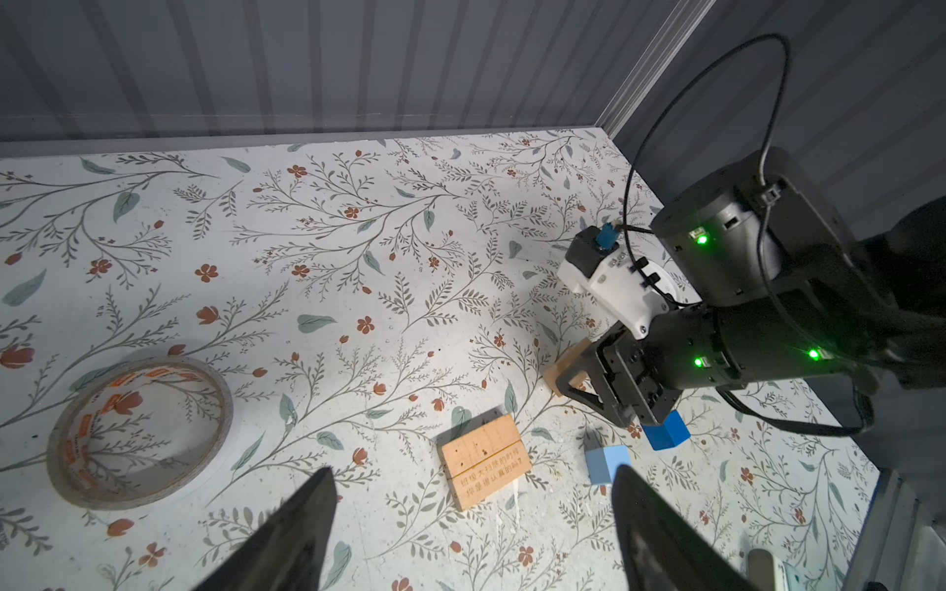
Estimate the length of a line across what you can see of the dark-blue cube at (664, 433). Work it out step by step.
Actual span ≈ 4.1 cm
Opposite edges: (649, 441), (684, 423)
Apparent span = √((684 − 649)² + (441 − 423)²) = 39 px
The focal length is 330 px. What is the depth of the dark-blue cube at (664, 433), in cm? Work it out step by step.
Depth = focal length × actual span ÷ apparent span = 330 × 4.1 ÷ 39 = 34.7 cm
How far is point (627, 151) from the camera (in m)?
0.728
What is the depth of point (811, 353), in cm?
18.3
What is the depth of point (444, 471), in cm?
28.8
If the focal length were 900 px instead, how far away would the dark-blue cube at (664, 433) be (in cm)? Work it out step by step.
Depth = focal length × actual span ÷ apparent span = 900 × 4.1 ÷ 39 = 94.6 cm
